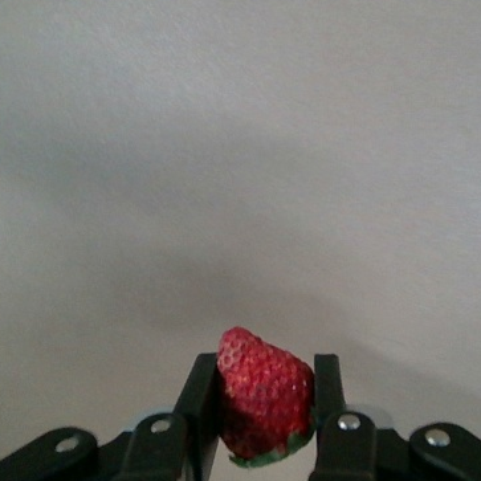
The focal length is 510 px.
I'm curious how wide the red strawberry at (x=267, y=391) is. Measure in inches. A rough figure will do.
1

